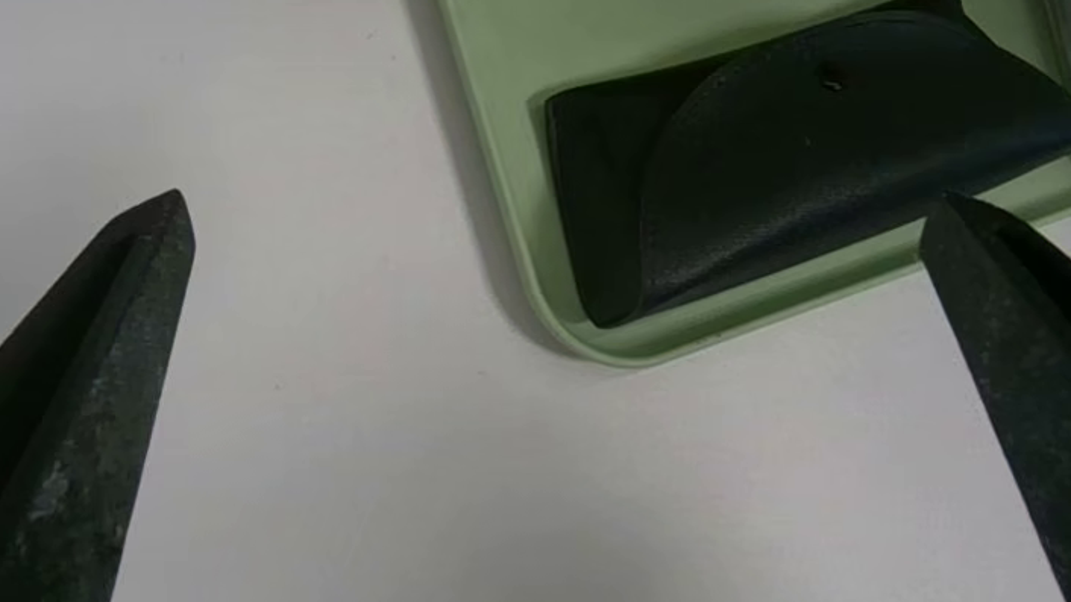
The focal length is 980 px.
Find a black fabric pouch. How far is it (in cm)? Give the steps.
Location: (745, 156)
Opposite edges: (779, 38), (846, 245)
Apparent size = √((846 - 779)² + (245 - 38)²) = 218 px
Physical size ≈ 6.5 cm
Depth = focal length × physical size / apparent size = 980 × 6.5 / 218 = 29.2 cm
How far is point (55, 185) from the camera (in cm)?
26.7
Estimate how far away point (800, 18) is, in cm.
32.9
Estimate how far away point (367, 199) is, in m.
0.29
